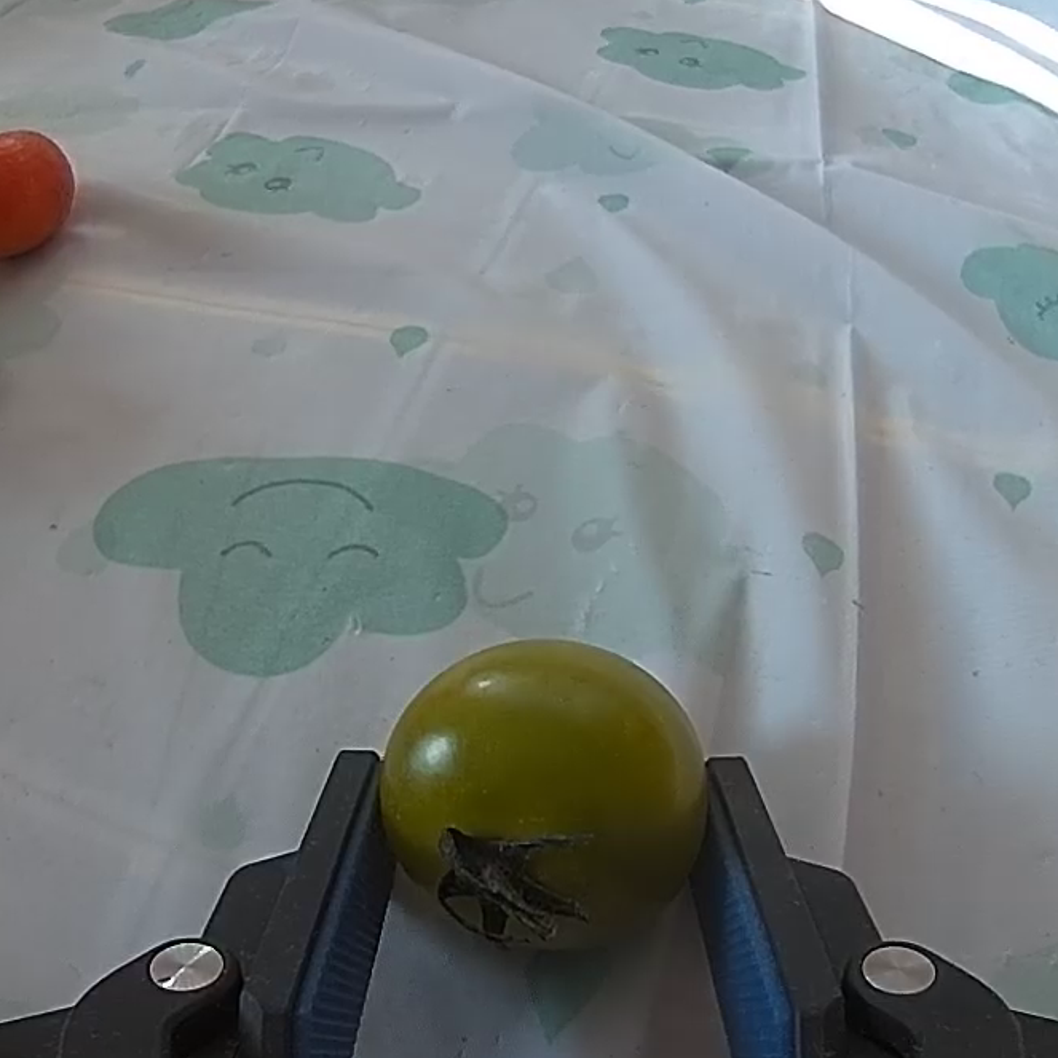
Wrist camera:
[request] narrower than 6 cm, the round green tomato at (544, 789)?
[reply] Yep.
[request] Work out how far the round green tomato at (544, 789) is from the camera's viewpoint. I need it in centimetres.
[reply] Roughly 10.0 cm.
